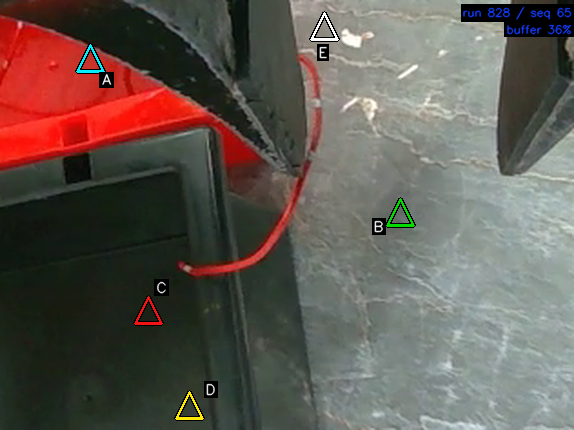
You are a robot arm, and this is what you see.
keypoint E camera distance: 24.8 centimetres.
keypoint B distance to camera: 23.1 centimetres.
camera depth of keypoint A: 27.3 centimetres.
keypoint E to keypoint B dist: 7.1 centimetres.
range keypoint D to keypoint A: 13.0 centimetres.
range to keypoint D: 24.3 centimetres.
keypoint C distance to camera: 25.3 centimetres.
